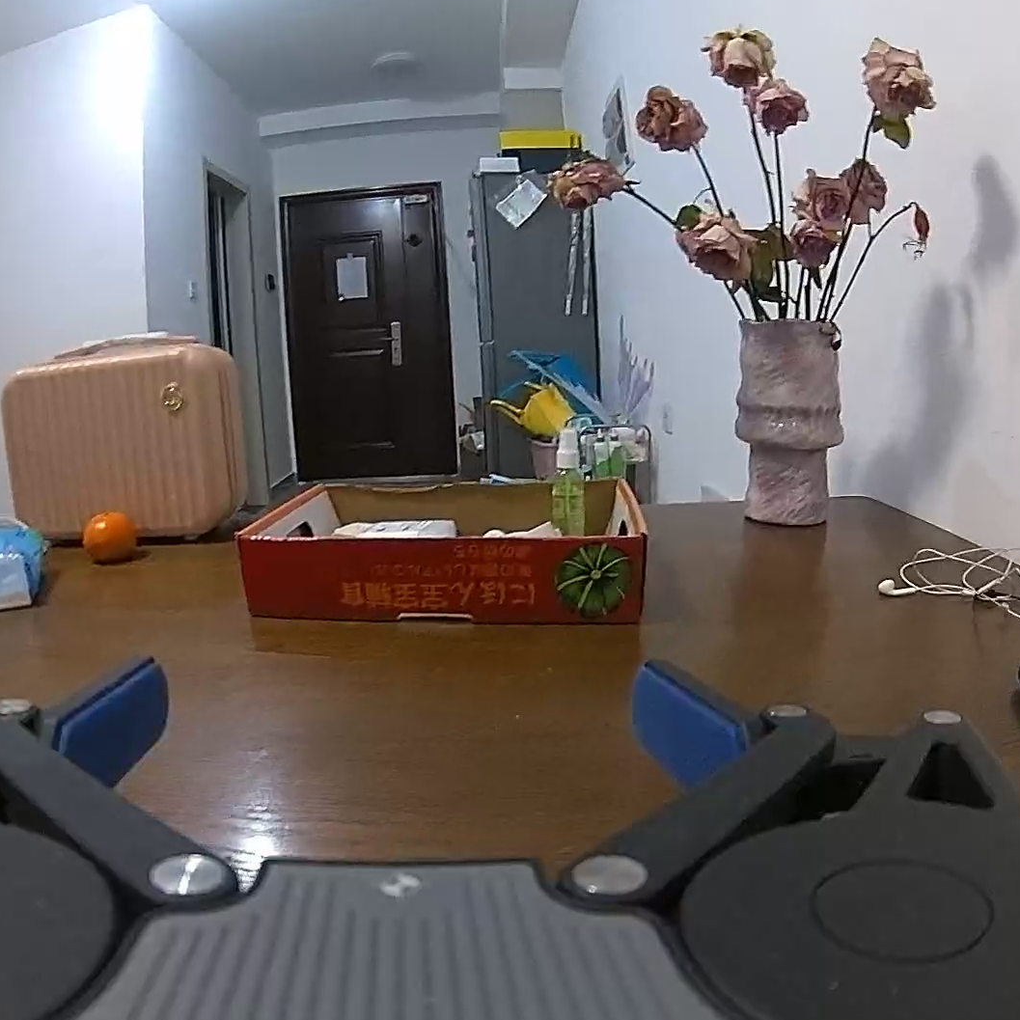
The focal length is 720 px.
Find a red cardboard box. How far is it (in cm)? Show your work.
Position in the image: (295, 572)
Edges: (238, 551), (645, 551)
Size in pixels = 645 - 238 = 407 px
Actual size ≈ 32.6 cm
Distance from the camera = focal length × actual size / size in pixels = 720 × 32.6 / 407 = 57.7 cm
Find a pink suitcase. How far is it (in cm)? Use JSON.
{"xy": [129, 424], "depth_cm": 83.0}
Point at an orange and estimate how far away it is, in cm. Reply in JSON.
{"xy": [108, 533], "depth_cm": 77.8}
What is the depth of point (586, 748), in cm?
37.0
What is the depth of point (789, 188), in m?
1.069
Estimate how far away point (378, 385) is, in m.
5.145
